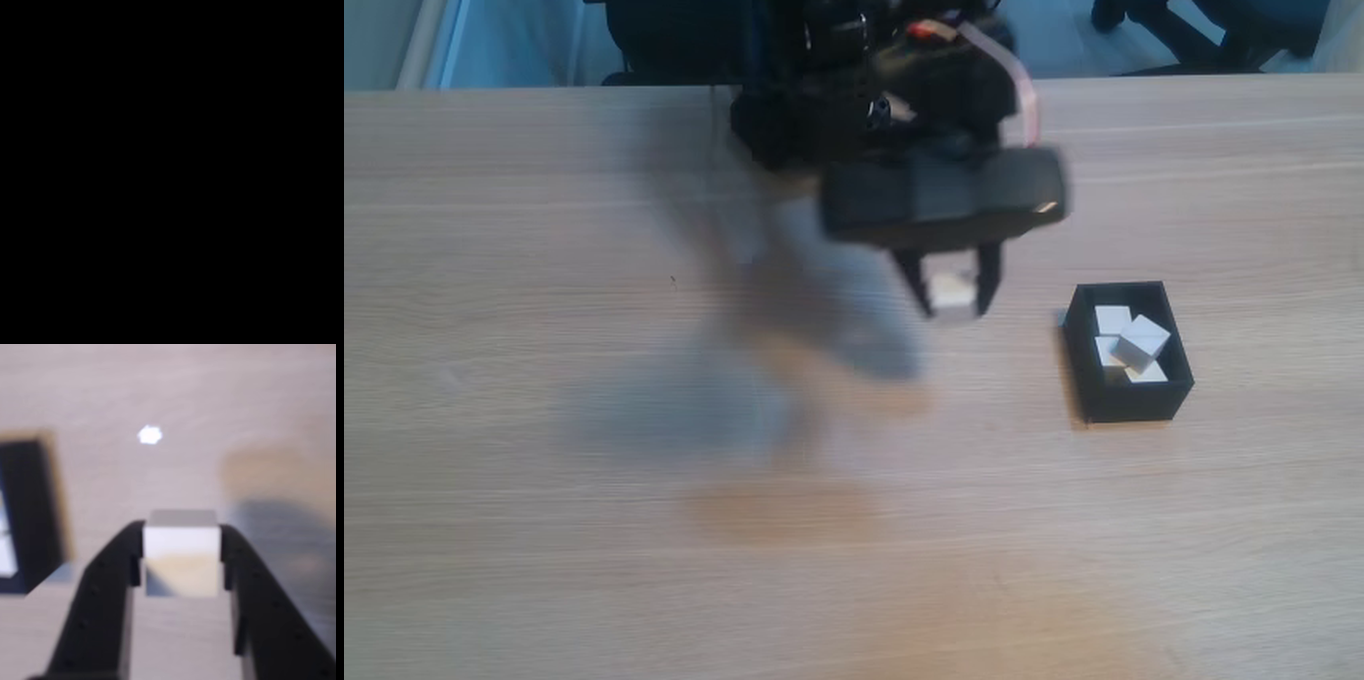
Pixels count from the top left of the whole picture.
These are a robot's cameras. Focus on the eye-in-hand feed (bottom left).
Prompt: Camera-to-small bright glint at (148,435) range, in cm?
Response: approx. 19.0 centimeters

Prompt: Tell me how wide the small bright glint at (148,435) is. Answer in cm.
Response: approx. 1.5 centimeters

